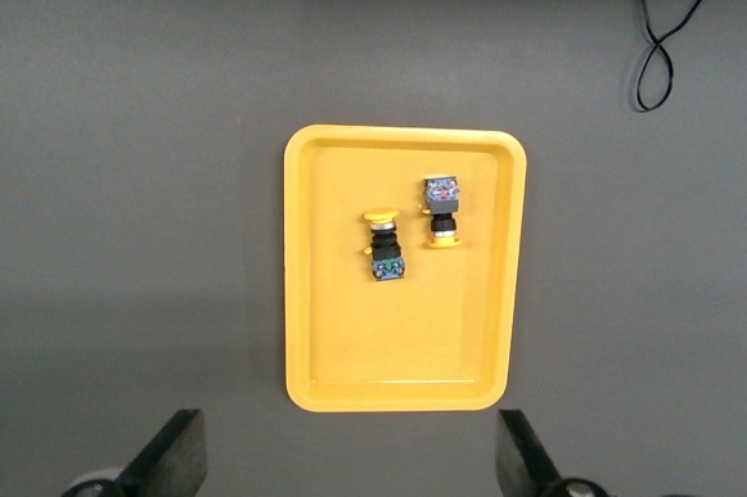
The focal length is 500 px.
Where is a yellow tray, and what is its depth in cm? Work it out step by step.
Position in the image: (419, 340)
Endpoints: (405, 129), (405, 410)
Size in the image = 410 - 129 = 281 px
True size ≈ 33.5 cm
Distance = focal length × true size / size in the image = 500 × 33.5 / 281 = 59.6 cm
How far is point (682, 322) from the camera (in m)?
0.64
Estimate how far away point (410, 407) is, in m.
0.61
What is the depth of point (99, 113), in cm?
53.8
